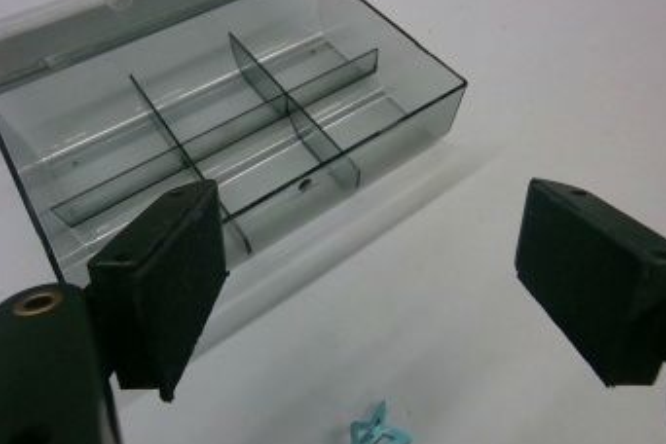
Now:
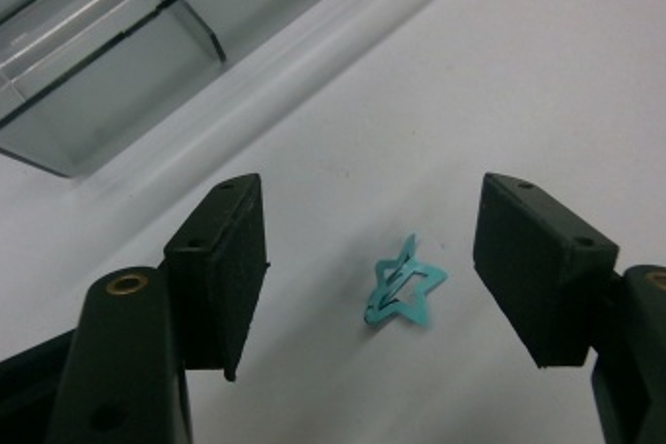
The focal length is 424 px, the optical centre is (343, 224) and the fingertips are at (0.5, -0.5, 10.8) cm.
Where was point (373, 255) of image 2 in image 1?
[349, 417]
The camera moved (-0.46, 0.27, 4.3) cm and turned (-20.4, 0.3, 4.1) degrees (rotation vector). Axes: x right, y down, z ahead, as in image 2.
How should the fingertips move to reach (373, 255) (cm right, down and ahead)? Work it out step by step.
Same point in image 1: (349, 417)
Lens distortion: small
Corrected for the turn = (349, 417) rotated by (20.4, -0.3, -4.1) degrees = (354, 254)
Shift in x = 354 - 373 = -19 px
Pixels from centre = 354 - 343 = 11 px
Depth = (focal length · move right - pixels from centre · move ahead) / shift = (424 · (-0.46) - 11 · 4.3) / (-19) = (-195.04 - 47.3) / (-19) = -242.34 / (-19) = 12.8 cm
Right of the camera = (x - centre x) · depth / focal length = (373 - 343) · 12.8 / 424 = 0.9 cm
Down from the camera = (y - centre y) · depth / focal length = (255 - 224) · 12.8 / 424 = 0.9 cm
From the fingertips = (right, down, depth) - fingertips = (0.9, 0.9, 12.8) - (0.5, -0.5, 10.8) = (0.4, 1.4, 2.0) cm
Between the fingers? no
